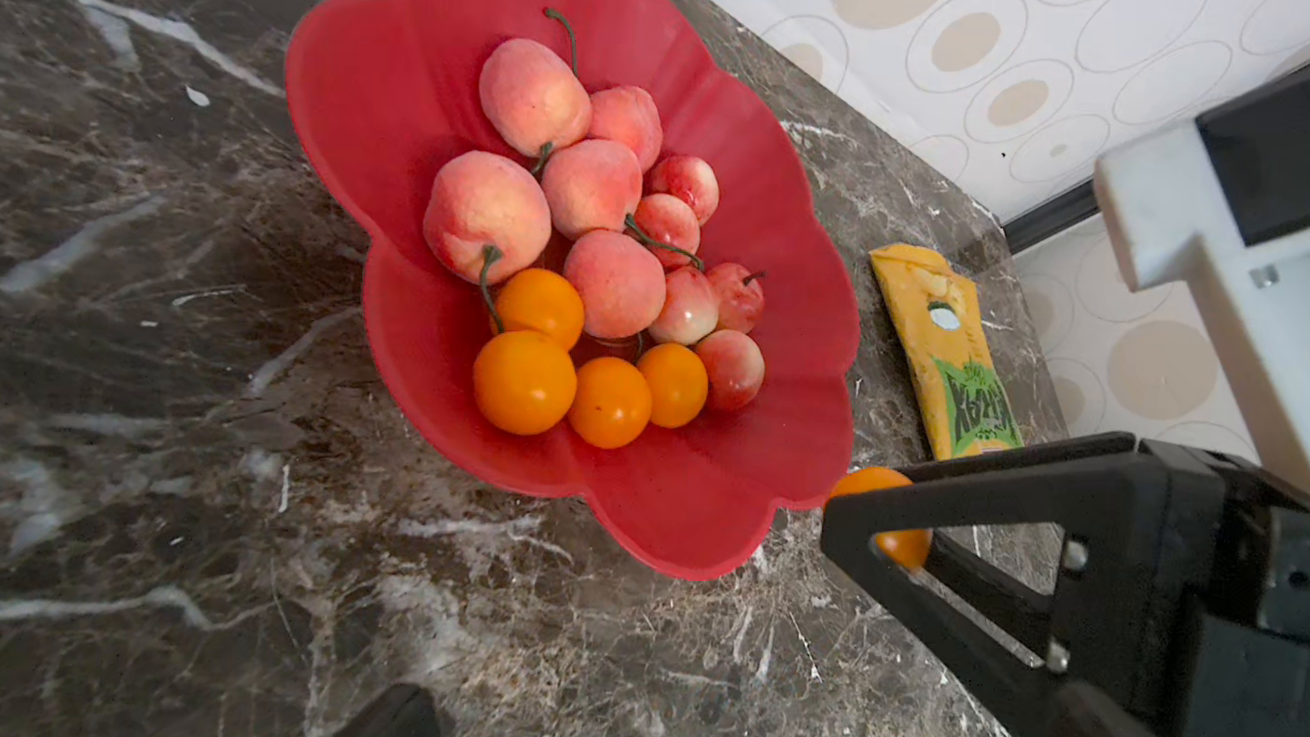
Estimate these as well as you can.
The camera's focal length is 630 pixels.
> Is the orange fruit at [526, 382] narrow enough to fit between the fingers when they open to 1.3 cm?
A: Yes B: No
B
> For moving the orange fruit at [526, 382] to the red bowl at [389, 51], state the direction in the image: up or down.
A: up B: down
A
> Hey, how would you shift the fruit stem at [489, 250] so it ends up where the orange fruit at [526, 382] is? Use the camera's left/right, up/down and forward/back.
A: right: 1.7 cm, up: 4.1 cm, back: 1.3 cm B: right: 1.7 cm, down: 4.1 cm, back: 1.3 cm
B
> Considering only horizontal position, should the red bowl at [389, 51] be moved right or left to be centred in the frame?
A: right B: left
A
